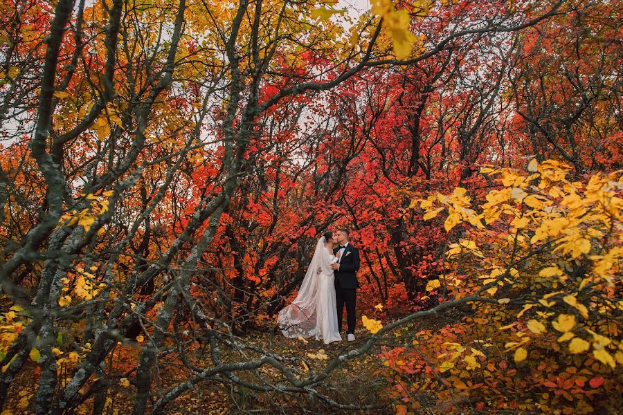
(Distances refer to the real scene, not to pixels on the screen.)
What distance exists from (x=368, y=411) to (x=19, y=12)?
5649mm

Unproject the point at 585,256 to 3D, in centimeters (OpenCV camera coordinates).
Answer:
(275, 49, 348)

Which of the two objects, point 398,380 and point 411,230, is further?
point 411,230

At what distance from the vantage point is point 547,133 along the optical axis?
7.44 m

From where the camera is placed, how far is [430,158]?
9.59 m

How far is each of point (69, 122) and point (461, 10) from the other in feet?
24.2

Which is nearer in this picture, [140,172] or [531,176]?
[531,176]

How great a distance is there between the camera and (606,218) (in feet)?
6.98

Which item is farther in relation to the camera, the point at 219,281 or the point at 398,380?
the point at 219,281

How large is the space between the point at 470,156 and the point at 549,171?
6.67 metres

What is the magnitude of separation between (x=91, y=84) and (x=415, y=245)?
748 cm

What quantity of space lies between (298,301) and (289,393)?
4.02 meters

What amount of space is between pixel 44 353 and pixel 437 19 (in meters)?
8.88

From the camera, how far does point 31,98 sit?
18.2 feet

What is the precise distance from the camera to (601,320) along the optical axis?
2957mm

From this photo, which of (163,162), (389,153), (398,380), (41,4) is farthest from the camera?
(389,153)

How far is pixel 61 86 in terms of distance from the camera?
10.8 feet

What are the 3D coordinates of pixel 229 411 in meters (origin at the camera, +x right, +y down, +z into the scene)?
(-1.13, 2.80, 4.76)

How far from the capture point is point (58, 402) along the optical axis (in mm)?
3426

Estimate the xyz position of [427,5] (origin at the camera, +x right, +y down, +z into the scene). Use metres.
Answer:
(1.10, -1.92, 3.29)

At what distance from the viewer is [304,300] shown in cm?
782

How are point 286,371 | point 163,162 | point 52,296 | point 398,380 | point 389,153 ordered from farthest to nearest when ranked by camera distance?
point 389,153
point 163,162
point 398,380
point 52,296
point 286,371

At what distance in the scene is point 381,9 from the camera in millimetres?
1489
